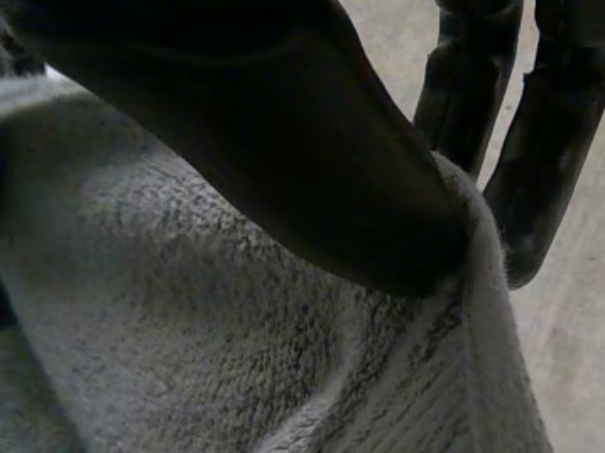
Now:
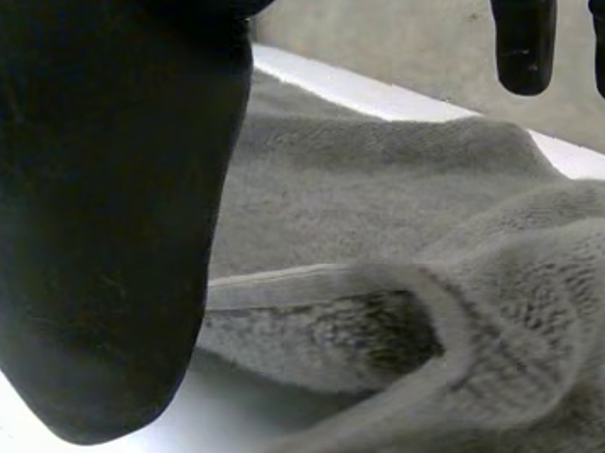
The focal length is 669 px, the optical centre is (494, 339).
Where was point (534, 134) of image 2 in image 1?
hidden
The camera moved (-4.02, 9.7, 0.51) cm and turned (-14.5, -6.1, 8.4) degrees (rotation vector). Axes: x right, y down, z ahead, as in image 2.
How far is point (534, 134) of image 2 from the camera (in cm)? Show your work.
In image 1: hidden, so can't triangulate
Depth ≈ 75.7 cm
